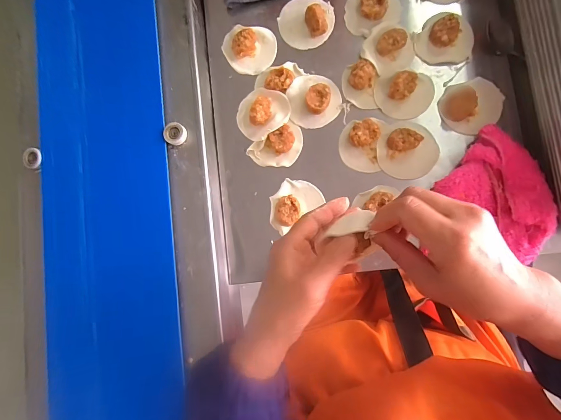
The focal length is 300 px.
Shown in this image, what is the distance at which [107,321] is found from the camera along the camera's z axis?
1.380ft

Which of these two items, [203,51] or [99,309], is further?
[203,51]

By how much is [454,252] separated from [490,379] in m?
0.16

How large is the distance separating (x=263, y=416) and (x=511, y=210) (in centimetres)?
37.9

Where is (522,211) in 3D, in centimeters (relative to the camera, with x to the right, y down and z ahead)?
(30.4, 0.2, 38.1)

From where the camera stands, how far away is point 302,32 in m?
0.47

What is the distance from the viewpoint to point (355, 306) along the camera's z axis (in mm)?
492

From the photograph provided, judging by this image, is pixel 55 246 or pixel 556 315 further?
pixel 55 246

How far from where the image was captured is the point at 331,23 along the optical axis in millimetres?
464

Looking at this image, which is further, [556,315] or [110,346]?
[110,346]

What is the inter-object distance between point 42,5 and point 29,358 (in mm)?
527

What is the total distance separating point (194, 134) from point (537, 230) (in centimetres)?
47.2

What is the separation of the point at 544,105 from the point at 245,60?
414 millimetres

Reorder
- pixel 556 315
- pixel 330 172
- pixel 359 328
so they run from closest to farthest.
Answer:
pixel 556 315
pixel 359 328
pixel 330 172

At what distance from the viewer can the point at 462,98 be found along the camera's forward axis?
0.42 meters

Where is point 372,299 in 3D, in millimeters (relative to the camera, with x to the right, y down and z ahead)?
(153, 150, 507)

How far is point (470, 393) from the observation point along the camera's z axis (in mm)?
258

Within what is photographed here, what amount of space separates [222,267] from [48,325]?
0.26 metres

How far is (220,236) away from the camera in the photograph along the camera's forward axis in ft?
1.44

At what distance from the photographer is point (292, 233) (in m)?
0.27

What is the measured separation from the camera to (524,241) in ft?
1.29

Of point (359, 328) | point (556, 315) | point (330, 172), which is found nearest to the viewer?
point (556, 315)

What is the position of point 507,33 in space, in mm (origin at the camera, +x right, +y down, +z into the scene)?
(334, -260, 446)
